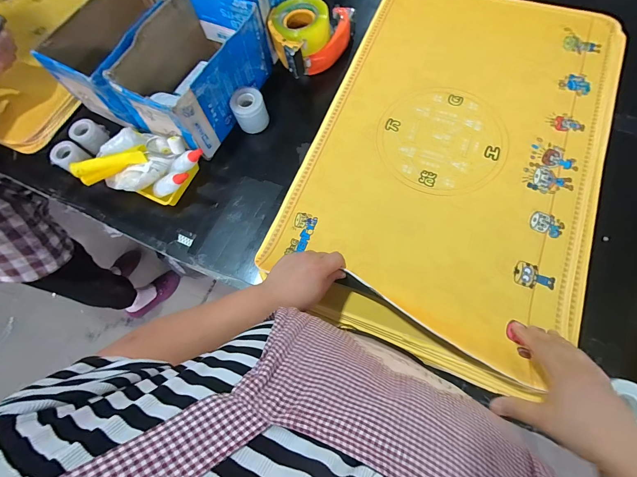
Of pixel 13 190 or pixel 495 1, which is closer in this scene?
pixel 495 1

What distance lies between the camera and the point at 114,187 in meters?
0.594

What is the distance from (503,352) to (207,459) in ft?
1.388

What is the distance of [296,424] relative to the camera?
0.193 meters

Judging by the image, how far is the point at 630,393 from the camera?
15.90 inches

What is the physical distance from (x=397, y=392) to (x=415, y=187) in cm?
40.9

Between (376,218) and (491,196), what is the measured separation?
0.209 meters

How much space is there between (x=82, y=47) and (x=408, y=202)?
0.736 metres

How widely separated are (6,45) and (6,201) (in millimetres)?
345

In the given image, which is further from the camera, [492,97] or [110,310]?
[110,310]

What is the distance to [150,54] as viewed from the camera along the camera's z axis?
0.606 meters

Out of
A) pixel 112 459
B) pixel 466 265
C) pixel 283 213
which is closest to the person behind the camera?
pixel 112 459

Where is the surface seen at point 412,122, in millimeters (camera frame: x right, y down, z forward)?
(189, -231, 611)

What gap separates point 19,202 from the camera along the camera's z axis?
78.2 cm

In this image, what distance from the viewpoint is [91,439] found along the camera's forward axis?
0.169 m

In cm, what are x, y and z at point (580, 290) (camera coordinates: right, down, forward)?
(41.7, 8.3, 48.0)

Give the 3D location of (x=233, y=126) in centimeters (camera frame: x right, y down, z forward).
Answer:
(-18.5, -24.6, 67.5)

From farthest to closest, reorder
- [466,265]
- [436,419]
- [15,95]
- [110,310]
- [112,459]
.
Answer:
[110,310], [15,95], [466,265], [436,419], [112,459]

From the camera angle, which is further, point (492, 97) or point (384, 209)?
point (492, 97)

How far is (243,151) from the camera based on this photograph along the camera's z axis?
0.666m

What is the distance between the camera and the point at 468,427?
0.771ft

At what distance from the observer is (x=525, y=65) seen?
64.0 centimetres

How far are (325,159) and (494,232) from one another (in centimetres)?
33.3
